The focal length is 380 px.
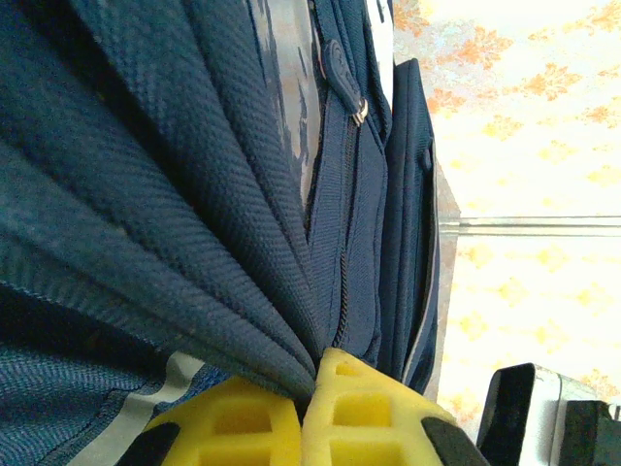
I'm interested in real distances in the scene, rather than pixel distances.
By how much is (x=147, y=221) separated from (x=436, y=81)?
50.7cm

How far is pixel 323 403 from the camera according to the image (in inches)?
2.68

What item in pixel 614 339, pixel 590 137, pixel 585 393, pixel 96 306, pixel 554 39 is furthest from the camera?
pixel 614 339

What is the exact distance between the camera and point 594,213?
65.3 cm

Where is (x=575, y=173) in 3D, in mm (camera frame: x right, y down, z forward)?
(409, -92, 572)

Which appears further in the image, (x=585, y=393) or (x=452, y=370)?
(x=452, y=370)

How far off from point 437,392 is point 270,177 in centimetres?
71.4

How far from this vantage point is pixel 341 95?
6.40 inches

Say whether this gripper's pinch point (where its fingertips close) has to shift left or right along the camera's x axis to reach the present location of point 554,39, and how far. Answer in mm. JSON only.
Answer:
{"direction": "right", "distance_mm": 256}

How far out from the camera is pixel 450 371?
704 millimetres

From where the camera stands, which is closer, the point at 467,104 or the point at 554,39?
the point at 554,39

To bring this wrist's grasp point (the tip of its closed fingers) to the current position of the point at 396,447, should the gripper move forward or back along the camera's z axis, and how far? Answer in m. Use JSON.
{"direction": "back", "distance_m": 0.036}

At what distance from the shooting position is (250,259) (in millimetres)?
64

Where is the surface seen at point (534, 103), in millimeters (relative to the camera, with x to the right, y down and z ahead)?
(285, -163, 472)

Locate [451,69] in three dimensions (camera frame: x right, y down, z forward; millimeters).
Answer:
(177, -199, 459)

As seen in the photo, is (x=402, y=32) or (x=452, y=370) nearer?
(x=402, y=32)

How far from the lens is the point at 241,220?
0.198 ft

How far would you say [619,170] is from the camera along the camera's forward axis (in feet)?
1.77

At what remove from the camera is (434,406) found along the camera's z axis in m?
0.07

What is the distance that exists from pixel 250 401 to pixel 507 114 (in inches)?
21.44

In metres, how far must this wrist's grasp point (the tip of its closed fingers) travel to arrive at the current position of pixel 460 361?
0.70

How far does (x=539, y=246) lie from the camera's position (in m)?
0.71

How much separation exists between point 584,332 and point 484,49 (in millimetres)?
488

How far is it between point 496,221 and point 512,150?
22.2 centimetres

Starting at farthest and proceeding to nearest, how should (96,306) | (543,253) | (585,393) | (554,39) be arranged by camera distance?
(543,253) → (554,39) → (585,393) → (96,306)

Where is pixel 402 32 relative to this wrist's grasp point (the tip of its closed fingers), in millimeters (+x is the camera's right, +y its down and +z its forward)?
(108, -262, 334)

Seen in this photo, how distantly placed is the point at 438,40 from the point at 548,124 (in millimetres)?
199
